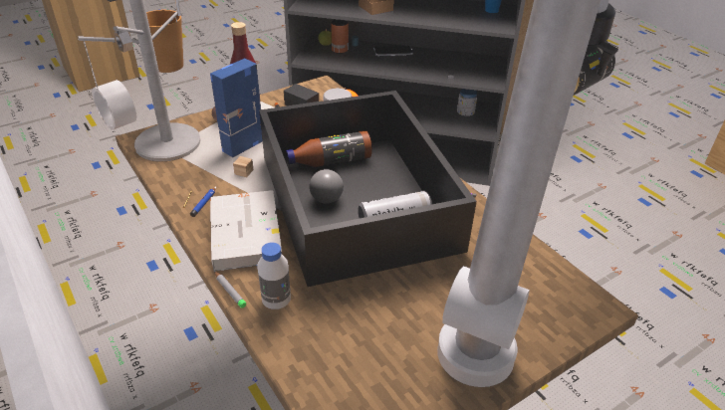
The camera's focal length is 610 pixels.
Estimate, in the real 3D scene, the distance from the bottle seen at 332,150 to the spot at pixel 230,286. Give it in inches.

15in

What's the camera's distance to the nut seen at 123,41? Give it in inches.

41in

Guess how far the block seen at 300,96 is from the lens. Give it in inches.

58in

